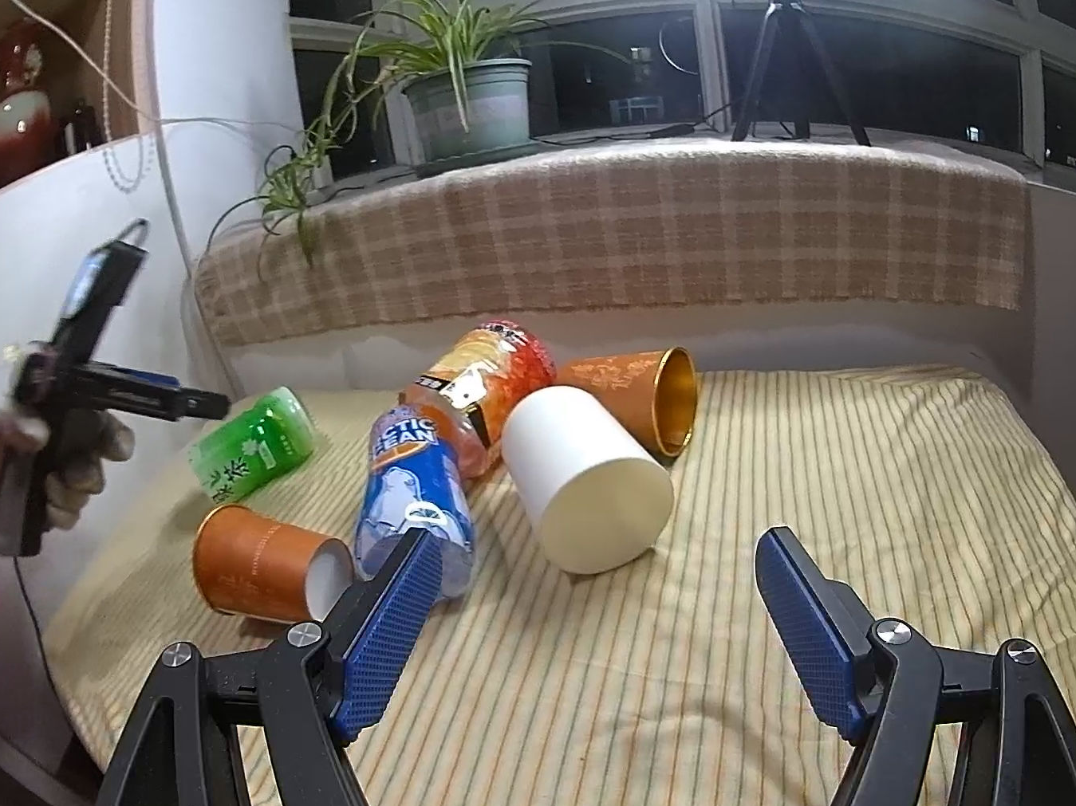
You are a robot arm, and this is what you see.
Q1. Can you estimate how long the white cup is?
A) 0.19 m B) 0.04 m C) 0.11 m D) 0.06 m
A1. C)

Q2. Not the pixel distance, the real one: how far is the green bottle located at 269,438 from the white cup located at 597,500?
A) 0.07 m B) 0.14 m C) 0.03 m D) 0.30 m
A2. D)

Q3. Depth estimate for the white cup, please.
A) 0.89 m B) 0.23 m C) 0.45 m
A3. B)

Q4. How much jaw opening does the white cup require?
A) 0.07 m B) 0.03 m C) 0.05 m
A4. A)

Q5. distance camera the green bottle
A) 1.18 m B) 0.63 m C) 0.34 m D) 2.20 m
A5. C)

